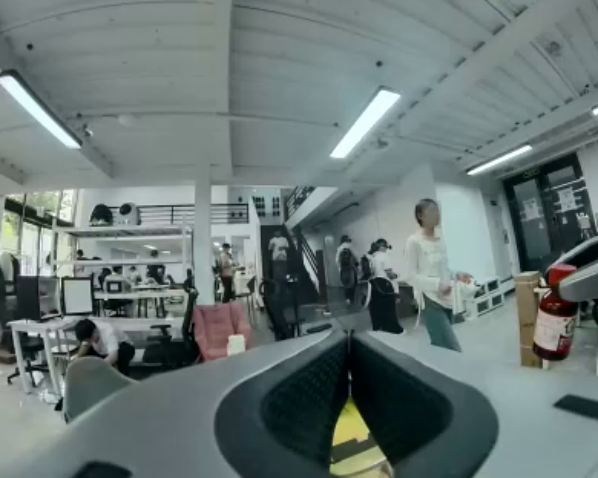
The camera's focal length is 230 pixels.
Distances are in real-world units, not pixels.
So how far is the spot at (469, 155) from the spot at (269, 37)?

3.77 meters

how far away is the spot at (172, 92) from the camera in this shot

1.90 meters

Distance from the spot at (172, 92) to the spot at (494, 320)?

4.90 meters

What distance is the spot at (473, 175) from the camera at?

3.66 meters

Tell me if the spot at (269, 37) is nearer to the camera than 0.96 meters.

No

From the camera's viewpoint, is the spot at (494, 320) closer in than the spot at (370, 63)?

No

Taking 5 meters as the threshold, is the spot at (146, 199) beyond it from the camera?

Yes

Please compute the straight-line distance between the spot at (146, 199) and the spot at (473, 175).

9.50 meters

